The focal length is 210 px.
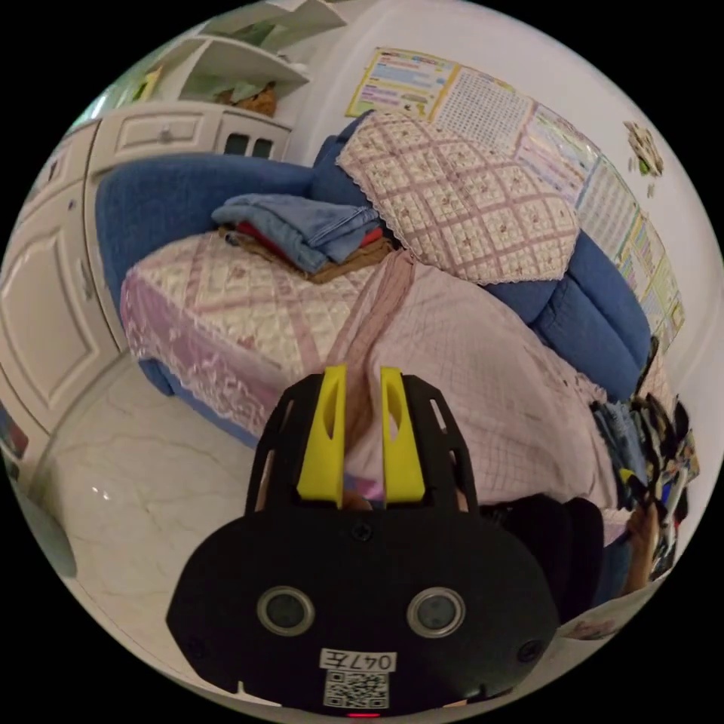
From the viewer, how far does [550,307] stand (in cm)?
90.1

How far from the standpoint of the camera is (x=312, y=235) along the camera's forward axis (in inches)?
22.85

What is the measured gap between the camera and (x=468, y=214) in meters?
0.820

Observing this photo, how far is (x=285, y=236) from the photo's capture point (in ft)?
1.769

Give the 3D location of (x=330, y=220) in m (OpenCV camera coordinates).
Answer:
(-0.124, -0.507, 0.624)

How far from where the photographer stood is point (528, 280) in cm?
89.3

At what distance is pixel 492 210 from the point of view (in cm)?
77.3

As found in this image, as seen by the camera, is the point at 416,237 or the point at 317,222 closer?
the point at 317,222

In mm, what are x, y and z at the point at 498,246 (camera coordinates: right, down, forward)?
(672, -622, 865)

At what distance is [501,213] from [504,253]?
8.31 inches

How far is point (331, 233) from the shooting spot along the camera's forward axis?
0.632m

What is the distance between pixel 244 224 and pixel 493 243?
110.4cm

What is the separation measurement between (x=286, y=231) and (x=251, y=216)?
129 millimetres

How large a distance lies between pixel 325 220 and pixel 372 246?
0.304 metres

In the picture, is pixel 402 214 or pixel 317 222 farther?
pixel 402 214

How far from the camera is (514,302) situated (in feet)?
3.232

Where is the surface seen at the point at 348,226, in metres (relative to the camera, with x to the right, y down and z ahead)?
(-0.067, -0.522, 0.683)

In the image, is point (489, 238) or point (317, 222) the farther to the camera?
point (489, 238)

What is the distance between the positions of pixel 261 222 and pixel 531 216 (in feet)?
4.002

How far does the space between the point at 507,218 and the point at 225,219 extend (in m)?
1.234

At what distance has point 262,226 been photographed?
1.677 ft
